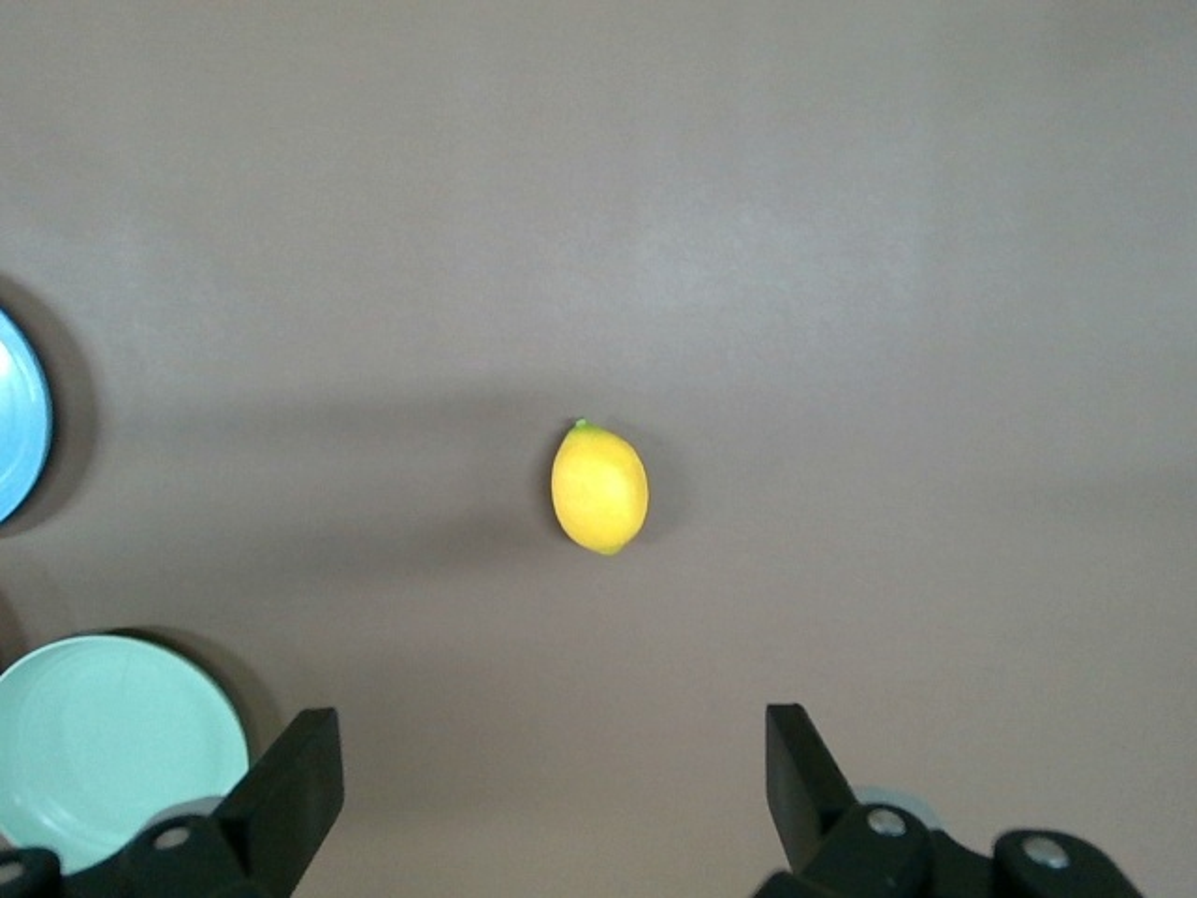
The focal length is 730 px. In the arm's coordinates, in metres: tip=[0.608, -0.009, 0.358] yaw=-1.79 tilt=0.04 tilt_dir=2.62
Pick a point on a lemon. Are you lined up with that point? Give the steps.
Lemon: pixel (601, 481)
Going straight down, the gripper lands at: (586, 473)
Error right in the picture ≈ 0.008 m
Error up in the picture ≈ -0.005 m
Picture right, in the arm's axes = (cos(yaw), sin(yaw)) = (cos(-1.79), sin(-1.79)) = (-0.217, -0.976)
Picture up, in the arm's axes = (-sin(yaw), cos(yaw)) = (0.976, -0.217)
Move = error right × picture right + error up × picture up = 0.008 × (-0.217, -0.976) + (-0.005) × (0.976, -0.217) = (-0.007, -0.007) m
Target = tip + move = (0.608, -0.009) + (-0.007, -0.007) = (0.601, -0.016) m
Length of the move = √((-0.007)² + (-0.007)²) = 0.010 m
Lined up (within 0.02 m)? 0.010 < 0.02, so yes
